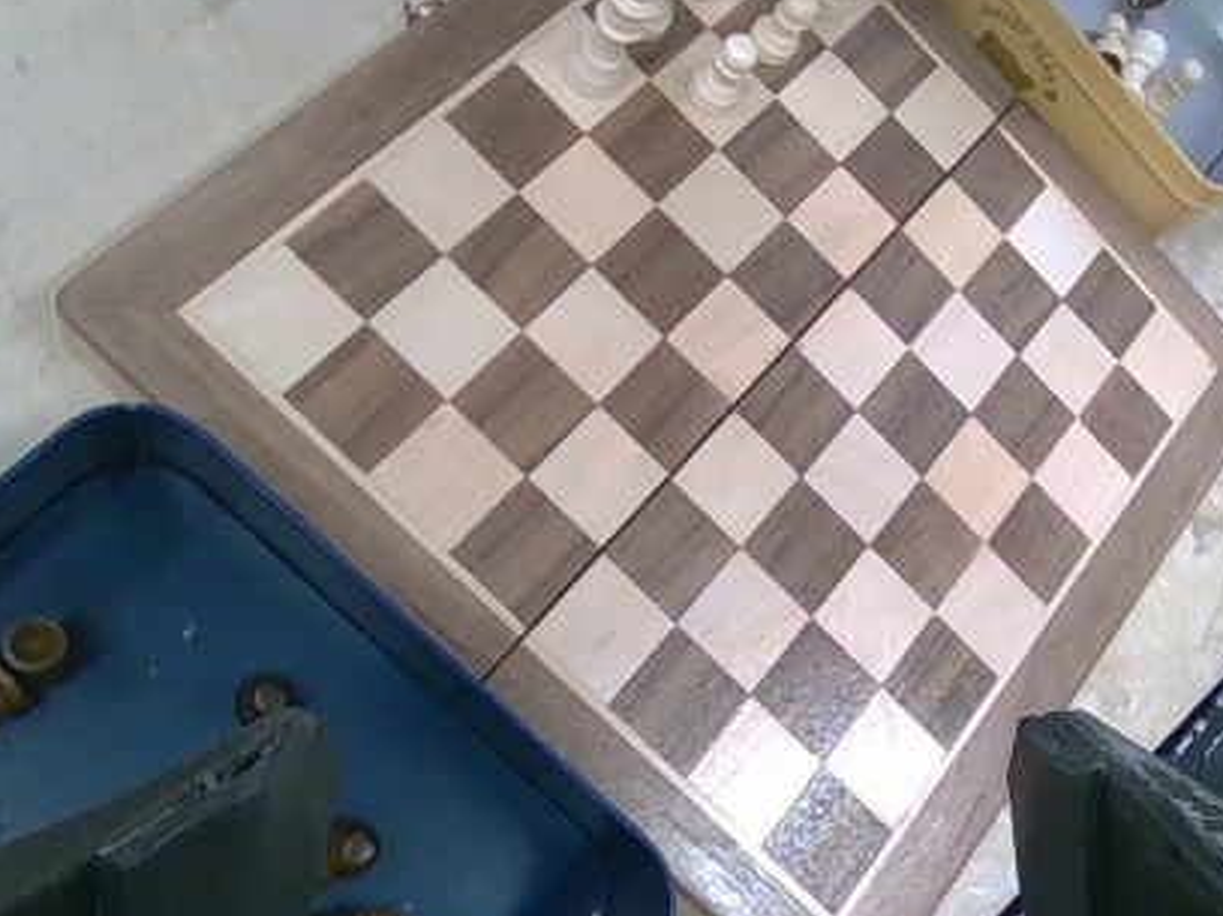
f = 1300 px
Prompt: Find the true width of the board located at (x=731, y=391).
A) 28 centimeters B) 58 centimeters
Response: A

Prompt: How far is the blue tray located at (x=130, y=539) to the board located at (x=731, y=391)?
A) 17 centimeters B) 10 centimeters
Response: A

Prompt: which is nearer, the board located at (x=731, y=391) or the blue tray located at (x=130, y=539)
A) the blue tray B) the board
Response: A

